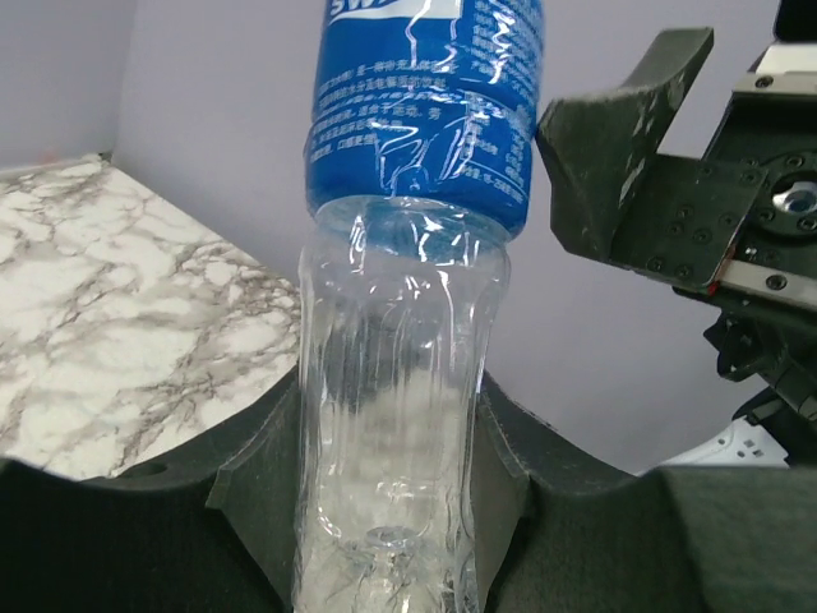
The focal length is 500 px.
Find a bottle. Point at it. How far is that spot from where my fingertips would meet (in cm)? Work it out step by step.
Where the fingertips would meet: pixel (390, 376), depth ~ 14.9 cm
Bottle: pixel (418, 152), depth ~ 11.2 cm
Forward = object depth - fingertip depth = 11.2 - 14.9 = -3.7 cm
Right of the fingertips ~ 0.8 cm
Down from the fingertips ~ -5.5 cm
Total distance = sqrt(forward**2 + right**2 + down**2) = sqrt((-3.7)**2 + 0.8**2 + (-5.5)**2) = 6.7 cm
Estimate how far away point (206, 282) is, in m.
0.662
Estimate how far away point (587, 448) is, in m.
0.771
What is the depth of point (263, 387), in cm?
57.6
